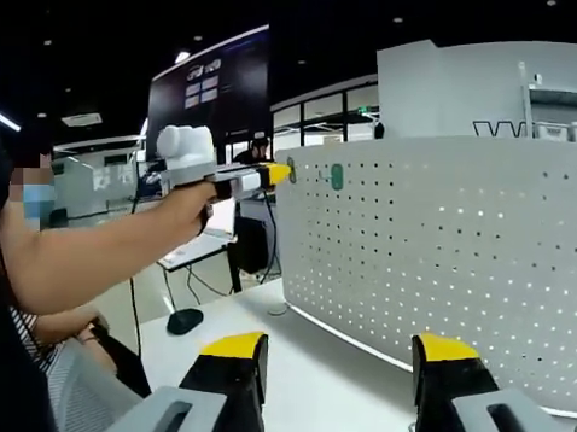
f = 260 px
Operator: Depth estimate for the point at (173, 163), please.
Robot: 294 mm.
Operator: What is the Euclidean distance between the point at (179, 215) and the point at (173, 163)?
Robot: 65 mm.
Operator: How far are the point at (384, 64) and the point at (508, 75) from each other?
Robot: 1528 mm.
